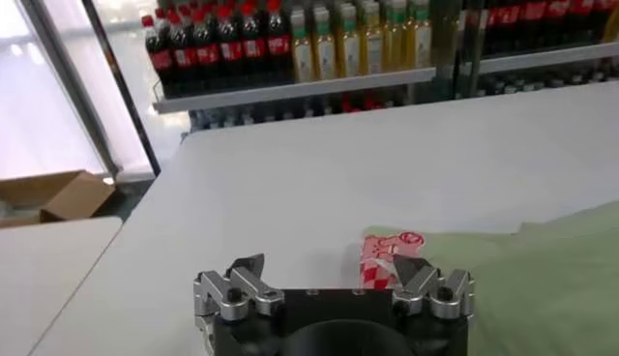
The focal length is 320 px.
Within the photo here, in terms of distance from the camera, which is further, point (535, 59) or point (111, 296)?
point (535, 59)

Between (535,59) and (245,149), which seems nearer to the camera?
(245,149)

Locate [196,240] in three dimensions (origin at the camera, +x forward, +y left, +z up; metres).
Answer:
(0.329, 0.117, -0.059)

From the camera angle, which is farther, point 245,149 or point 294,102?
point 294,102

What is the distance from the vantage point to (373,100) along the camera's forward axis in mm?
1169

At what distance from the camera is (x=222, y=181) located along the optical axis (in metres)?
0.42

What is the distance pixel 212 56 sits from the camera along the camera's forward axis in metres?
0.94

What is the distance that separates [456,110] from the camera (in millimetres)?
523

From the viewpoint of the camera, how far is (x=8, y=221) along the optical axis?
1456mm

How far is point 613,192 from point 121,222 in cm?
53.1

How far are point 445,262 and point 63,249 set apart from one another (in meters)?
0.39

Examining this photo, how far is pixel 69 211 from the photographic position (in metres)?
1.63

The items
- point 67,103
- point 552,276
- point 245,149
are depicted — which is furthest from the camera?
point 67,103

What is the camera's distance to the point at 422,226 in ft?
1.02

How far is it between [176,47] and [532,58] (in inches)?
42.37

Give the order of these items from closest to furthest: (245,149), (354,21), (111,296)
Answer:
(111,296) < (245,149) < (354,21)

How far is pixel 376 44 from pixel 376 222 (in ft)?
2.57

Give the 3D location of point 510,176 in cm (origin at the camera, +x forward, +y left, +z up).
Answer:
(36.4, -23.1, 0.8)

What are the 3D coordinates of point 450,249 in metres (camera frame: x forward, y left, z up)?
(0.278, -0.123, -0.058)

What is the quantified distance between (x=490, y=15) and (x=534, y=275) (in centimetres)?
95.5

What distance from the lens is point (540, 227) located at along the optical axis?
28.8 centimetres

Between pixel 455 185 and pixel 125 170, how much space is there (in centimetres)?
199.4

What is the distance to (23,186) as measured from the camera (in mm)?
1817
